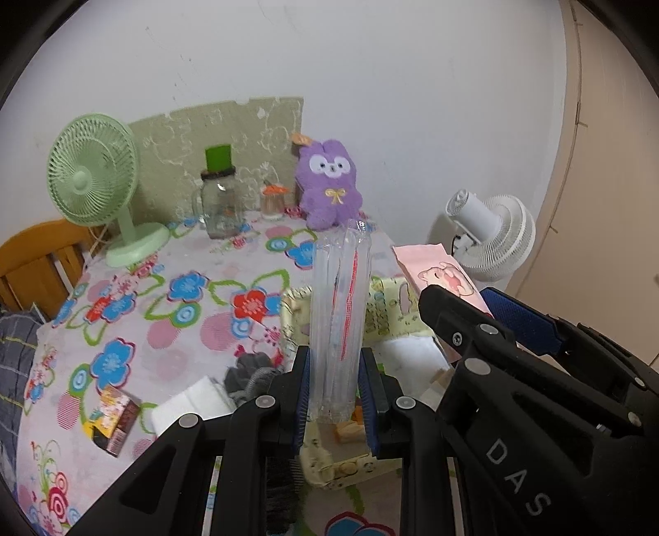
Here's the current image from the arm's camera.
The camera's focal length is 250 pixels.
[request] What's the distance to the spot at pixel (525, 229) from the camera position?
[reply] approx. 20.5 inches
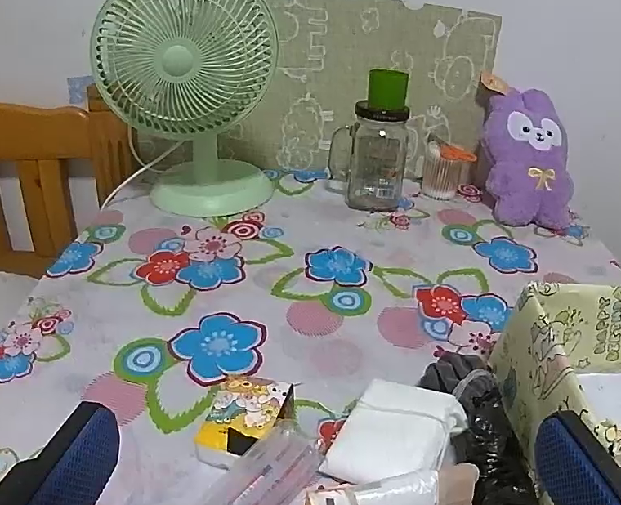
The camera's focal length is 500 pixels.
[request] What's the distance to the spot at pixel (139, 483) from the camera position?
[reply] approx. 11.7 inches
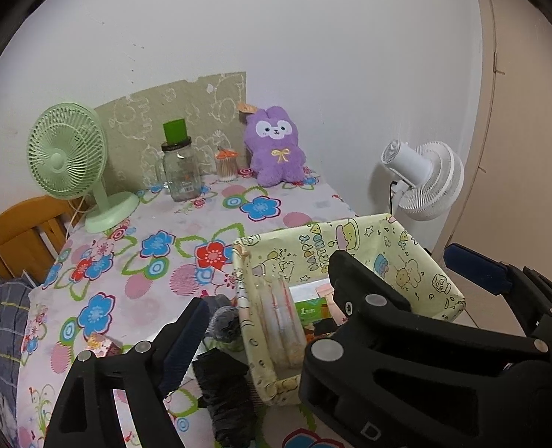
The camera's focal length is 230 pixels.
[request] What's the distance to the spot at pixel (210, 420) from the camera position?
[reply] approx. 6.2 inches
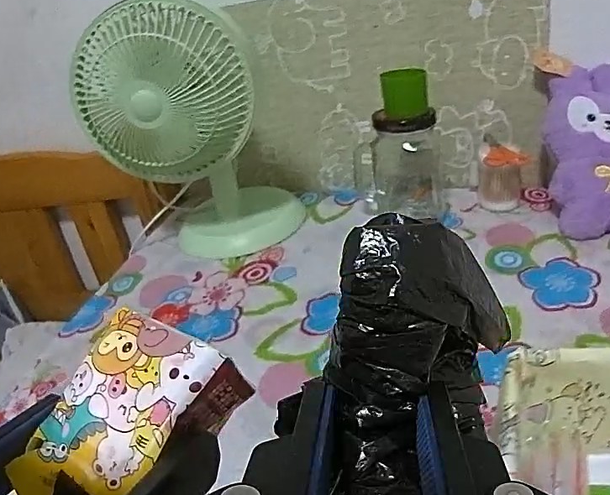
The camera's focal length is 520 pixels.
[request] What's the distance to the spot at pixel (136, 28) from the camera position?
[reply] approx. 18.3 inches
